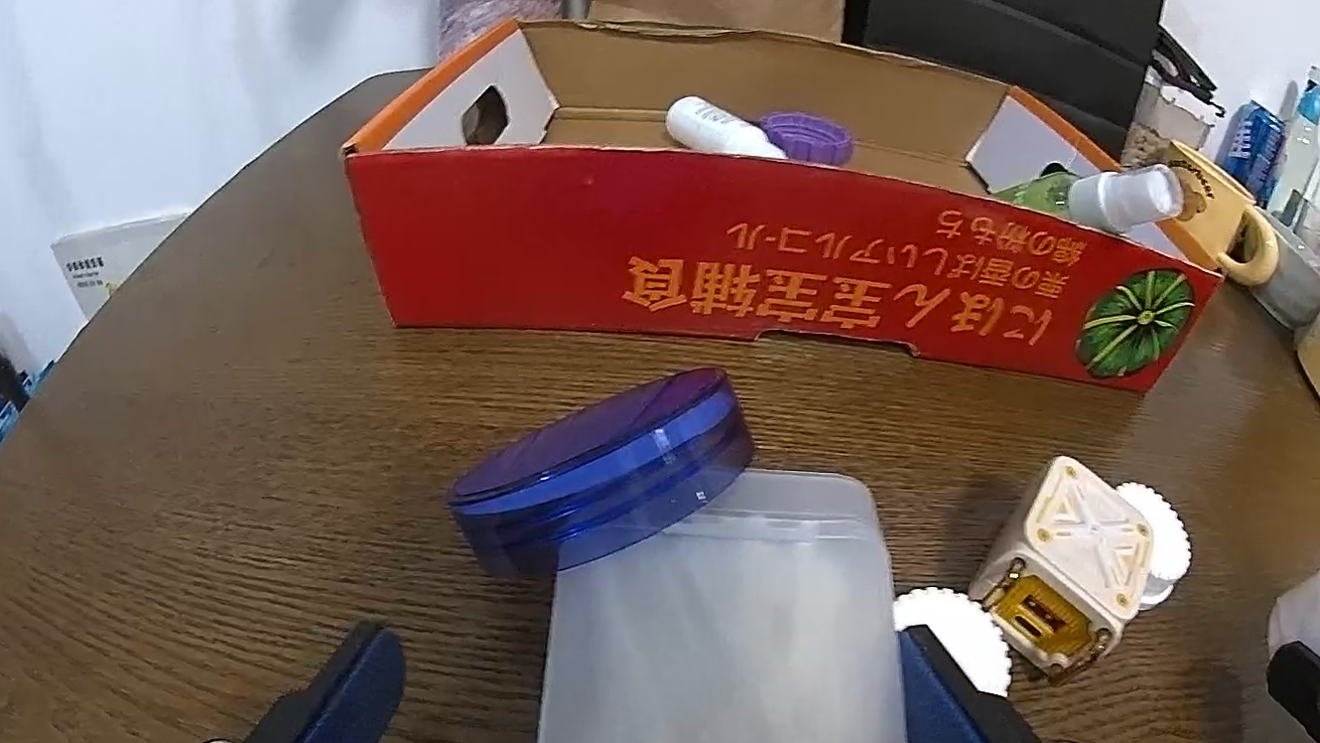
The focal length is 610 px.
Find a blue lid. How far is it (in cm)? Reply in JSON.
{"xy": [602, 468], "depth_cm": 10.2}
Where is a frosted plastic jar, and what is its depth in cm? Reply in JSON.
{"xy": [715, 696], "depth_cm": 9.3}
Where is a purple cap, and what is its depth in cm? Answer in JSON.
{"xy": [808, 136], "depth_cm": 29.2}
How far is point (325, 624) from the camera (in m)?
0.13
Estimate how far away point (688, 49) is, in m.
0.31
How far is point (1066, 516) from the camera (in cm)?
12.3
